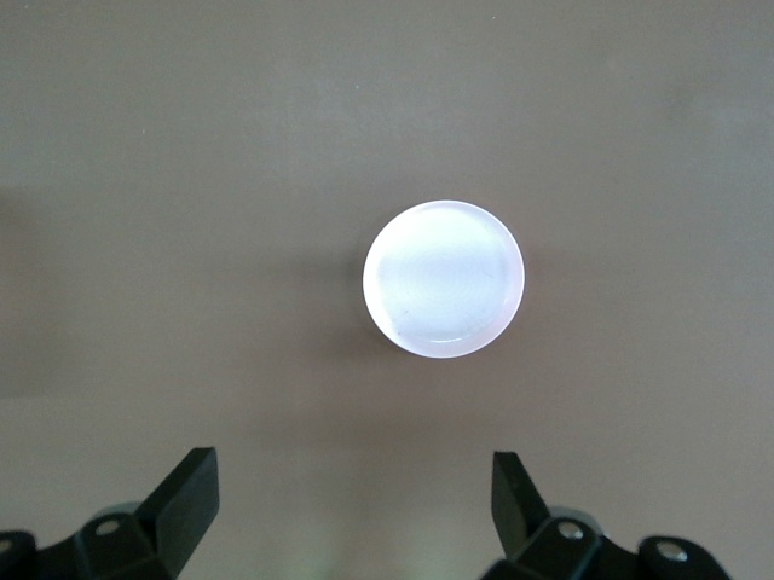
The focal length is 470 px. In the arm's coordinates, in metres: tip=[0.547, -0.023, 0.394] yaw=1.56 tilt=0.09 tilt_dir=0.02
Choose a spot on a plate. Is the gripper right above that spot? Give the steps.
Plate: at (444, 265)
Where the gripper would land: (376, 275)
Gap right in the image ~ 0.080 m
Gap up in the image ~ 0.011 m
Image right, in the arm's axes = (cos(yaw), sin(yaw)) = (cos(1.56), sin(1.56)) = (0.011, 1.000)
Image up, in the arm's axes = (-sin(yaw), cos(yaw)) = (-1.000, 0.011)
Move = gap right * image right + gap up * image up = 0.080 * (0.011, 1.000) + 0.011 * (-1.000, 0.011) = (-0.010, 0.080) m
New position = tip + move = (0.547, -0.023) + (-0.010, 0.080) = (0.537, 0.057) m
Distance to move = sqrt((-0.010)**2 + 0.080**2) = 0.081 m
Lined up (within 0.02 m)? 0.081 >= 0.02, so no
